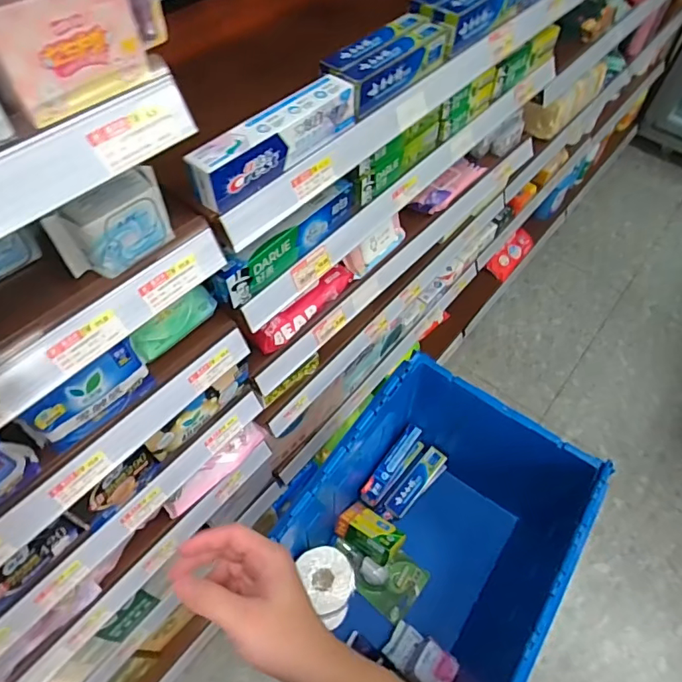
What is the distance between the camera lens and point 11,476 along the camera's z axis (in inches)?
18.56

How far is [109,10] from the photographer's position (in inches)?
12.11

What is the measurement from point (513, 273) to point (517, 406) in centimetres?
60.0

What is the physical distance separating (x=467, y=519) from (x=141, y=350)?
908mm

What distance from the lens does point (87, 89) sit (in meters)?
0.322

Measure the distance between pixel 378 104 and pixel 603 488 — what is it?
28.99 inches

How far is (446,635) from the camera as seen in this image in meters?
1.038

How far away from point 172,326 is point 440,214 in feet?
2.076

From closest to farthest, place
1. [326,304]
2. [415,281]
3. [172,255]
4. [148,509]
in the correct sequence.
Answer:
[172,255], [148,509], [326,304], [415,281]

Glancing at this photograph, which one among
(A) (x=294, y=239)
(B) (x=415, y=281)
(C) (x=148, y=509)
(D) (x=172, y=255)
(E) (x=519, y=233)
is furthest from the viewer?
(E) (x=519, y=233)

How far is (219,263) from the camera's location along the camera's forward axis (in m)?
0.500

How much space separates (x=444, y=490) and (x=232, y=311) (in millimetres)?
792

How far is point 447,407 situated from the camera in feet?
3.638

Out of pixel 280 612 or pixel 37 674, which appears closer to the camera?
pixel 280 612

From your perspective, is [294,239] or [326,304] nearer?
[294,239]

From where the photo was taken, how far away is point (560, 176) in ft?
6.572

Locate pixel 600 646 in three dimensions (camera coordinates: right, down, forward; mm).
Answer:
(793, 935, 1476)

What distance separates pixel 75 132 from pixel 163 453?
1.564ft

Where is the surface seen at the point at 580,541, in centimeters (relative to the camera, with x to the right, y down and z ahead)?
(39.3, 32.9, 79.0)

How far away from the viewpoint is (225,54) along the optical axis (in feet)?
2.259

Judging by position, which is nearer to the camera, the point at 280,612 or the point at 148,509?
the point at 280,612

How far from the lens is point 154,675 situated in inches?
48.84

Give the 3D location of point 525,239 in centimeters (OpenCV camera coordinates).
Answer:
(82.9, -45.7, 216.2)
